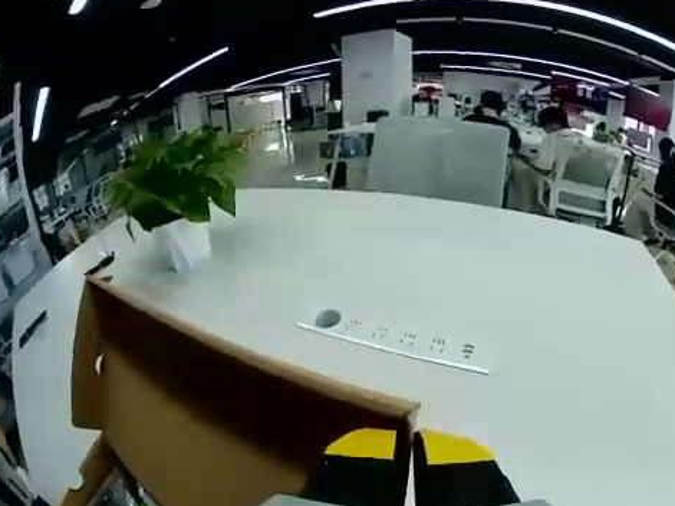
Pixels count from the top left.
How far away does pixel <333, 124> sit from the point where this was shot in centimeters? 556.0 cm.
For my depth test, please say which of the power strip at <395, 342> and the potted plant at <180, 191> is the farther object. The potted plant.
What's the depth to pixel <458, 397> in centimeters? 30.1 cm.
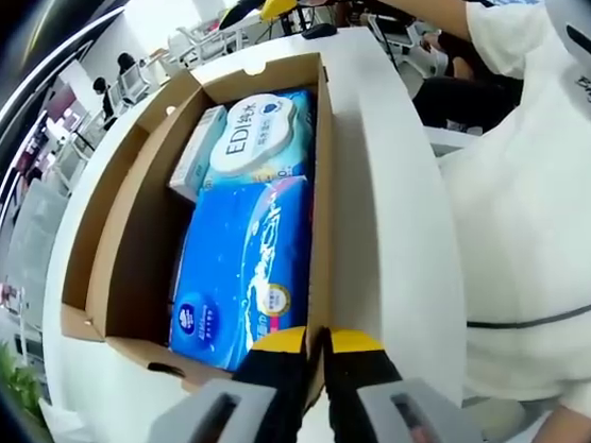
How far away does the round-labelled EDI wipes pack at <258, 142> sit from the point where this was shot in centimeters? 17.7 cm.
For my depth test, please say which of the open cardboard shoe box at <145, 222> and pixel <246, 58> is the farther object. Pixel <246, 58>.
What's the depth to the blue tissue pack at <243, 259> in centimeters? 13.5 cm.
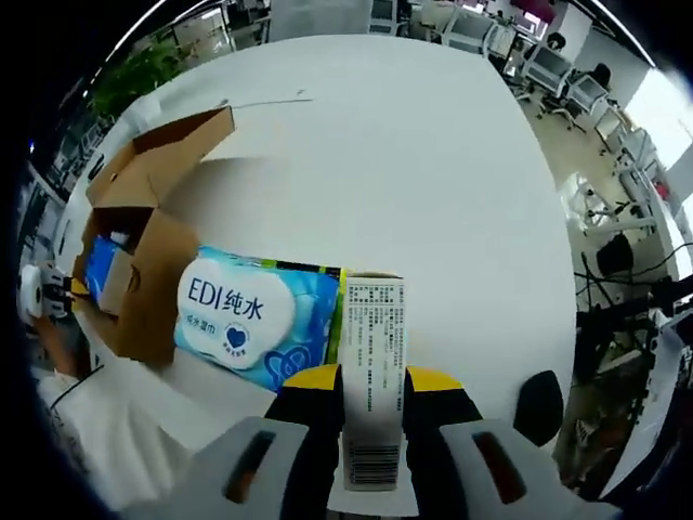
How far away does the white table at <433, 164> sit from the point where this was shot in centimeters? 27.2 cm.
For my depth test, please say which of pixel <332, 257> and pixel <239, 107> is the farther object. Pixel <239, 107>.
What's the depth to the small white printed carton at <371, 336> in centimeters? 9.2 cm.
